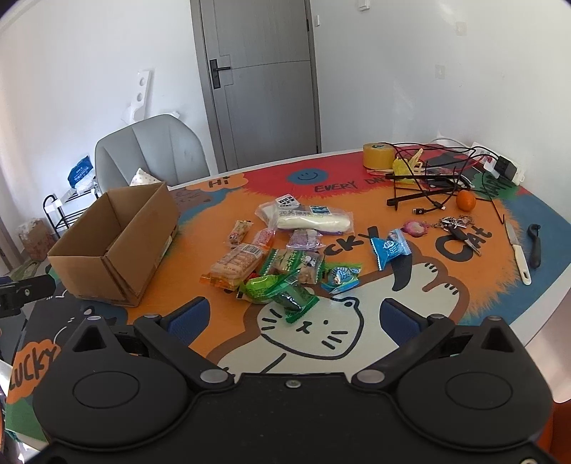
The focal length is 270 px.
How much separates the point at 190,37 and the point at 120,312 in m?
1.896

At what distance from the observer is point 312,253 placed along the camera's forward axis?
354 mm

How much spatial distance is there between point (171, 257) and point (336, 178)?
37.8cm

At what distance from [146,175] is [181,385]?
3.413ft

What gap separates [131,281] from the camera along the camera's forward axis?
29.9cm

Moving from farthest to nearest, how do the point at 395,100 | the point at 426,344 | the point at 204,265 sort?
the point at 395,100, the point at 204,265, the point at 426,344

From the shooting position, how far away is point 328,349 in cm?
25.8

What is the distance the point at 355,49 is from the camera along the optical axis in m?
1.142

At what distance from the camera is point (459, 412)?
0.038m

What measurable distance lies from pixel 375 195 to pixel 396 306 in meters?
0.424

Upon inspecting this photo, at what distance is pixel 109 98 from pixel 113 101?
41mm

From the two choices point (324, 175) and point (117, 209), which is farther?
point (324, 175)

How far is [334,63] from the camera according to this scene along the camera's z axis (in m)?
1.435

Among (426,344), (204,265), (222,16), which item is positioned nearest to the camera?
(426,344)

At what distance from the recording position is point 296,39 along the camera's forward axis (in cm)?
158.8

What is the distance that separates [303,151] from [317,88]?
1.757 ft

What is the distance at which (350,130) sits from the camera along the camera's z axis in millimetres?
1527

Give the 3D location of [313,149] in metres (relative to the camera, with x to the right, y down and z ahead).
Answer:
(0.166, -0.712, 2.142)

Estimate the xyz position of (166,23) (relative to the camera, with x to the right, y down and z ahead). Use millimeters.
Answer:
(-888, -1479, 1257)

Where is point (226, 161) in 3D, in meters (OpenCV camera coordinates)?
(-0.526, -0.581, 1.993)

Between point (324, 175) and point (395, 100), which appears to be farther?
point (395, 100)

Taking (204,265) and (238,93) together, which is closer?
(204,265)

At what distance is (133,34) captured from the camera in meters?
1.217
